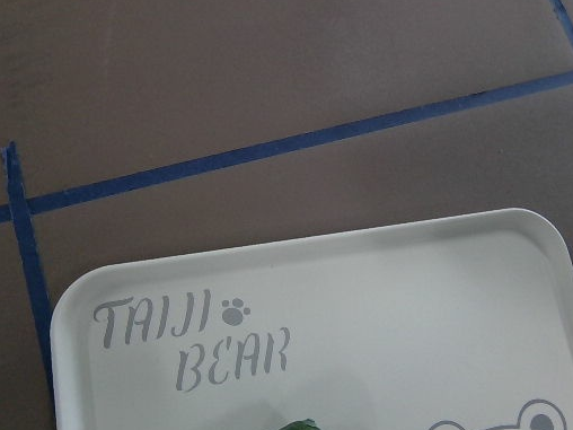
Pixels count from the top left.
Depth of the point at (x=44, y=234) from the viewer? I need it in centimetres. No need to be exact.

30 centimetres.

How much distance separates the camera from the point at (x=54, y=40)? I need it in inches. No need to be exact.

13 inches.

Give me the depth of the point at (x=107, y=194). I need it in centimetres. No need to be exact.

31 centimetres.

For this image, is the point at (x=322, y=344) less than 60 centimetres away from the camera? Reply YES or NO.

YES.

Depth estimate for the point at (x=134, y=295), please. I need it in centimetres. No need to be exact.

29 centimetres.

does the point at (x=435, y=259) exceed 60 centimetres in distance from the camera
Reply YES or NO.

NO.

